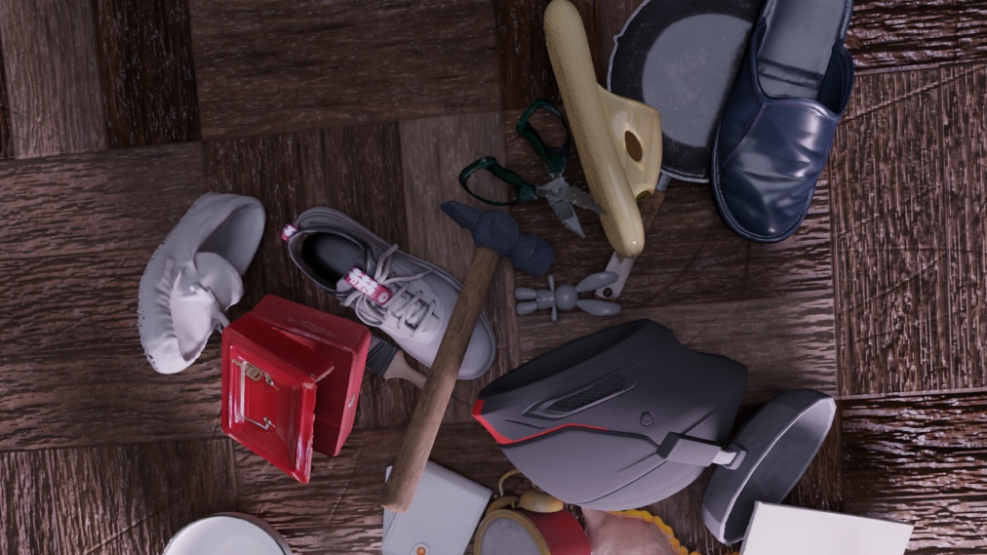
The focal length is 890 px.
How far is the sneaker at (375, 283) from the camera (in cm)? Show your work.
Edge pixels: (294, 220), (493, 362)
True size parallel to the image plane ≈ 25.2 cm
Size in pixels = sqrt((493 - 294)^2 + (362 - 220)^2) = 244 px
Depth = focal length * true size / size in pixels = 890 * 25.2 / 244 = 91.9 cm
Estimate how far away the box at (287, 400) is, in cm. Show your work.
Edge pixels: (300, 304), (300, 482)
True size parallel to the image plane ≈ 18.6 cm
Size in pixels = 482 - 304 = 178 px
Depth = focal length * true size / size in pixels = 890 * 18.6 / 178 = 93.0 cm
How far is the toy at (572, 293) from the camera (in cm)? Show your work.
Edge pixels: (517, 313), (620, 305)
True size parallel to the image plane ≈ 11.0 cm
Size in pixels = sqrt((620 - 517)^2 + (313 - 305)^2) = 103 px
Depth = focal length * true size / size in pixels = 890 * 11.0 / 103 = 95.0 cm
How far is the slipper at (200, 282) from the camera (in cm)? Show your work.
Edge pixels: (251, 196), (155, 371)
True size parallel to the image plane ≈ 20.0 cm
Size in pixels = sqrt((251 - 155)^2 + (371 - 196)^2) = 200 px
Depth = focal length * true size / size in pixels = 890 * 20.0 / 200 = 89.0 cm
